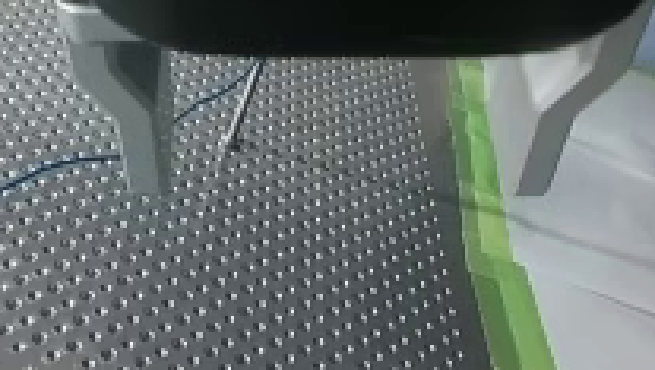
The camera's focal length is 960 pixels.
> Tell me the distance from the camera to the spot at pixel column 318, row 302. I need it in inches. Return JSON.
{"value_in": 25.6}
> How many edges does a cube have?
A cube has twelve edges.
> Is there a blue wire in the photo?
Yes, a blue wire runs across the left side.
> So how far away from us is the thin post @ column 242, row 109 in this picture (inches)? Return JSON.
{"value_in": 28.7}
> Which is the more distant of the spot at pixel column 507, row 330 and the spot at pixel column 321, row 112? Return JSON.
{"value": "spot at pixel column 321, row 112"}
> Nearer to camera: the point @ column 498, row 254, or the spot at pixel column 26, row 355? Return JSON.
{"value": "spot at pixel column 26, row 355"}
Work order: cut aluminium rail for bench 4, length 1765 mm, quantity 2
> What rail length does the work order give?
1765 mm
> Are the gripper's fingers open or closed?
The gripper is open, with its fingers far apart.
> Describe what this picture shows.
A gripper with two grey fingers is above a metal surface covered in small holes, with a blue wire and a thin rod on it and green tape along the edge next to a white sheet.
